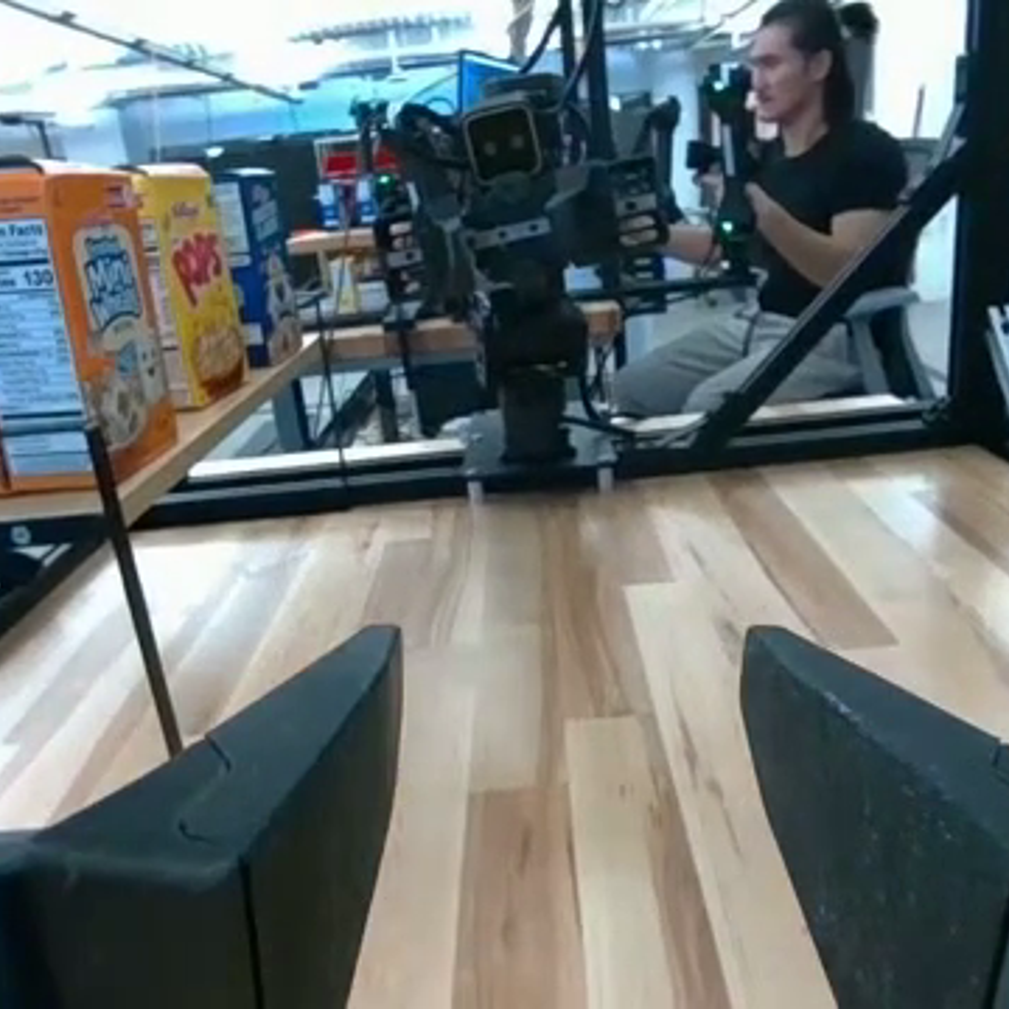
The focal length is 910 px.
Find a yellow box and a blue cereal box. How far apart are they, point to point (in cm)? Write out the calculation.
Yellow box: at (180, 222), depth ≈ 48.2 cm
Blue cereal box: at (256, 234), depth ≈ 58.6 cm
Offset across the image ≈ 2.9 cm
Depth offset = 58.6 − 48.2 = 10.4 cm
Total distance = √(offset across the image² + depth offset²) = √(2.9² + 10.4²) = 10.8 cm
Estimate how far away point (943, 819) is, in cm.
6.6
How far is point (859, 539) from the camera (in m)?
0.60
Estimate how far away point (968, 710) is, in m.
0.41
